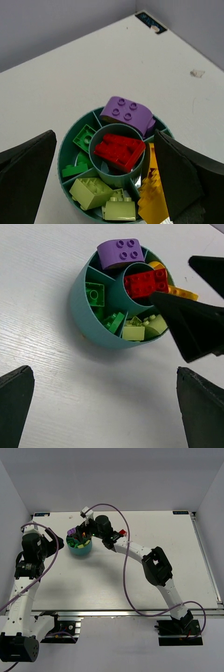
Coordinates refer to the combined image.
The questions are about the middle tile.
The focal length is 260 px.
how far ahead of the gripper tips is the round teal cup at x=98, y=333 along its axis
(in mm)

151 mm.

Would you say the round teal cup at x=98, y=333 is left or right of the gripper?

Left.

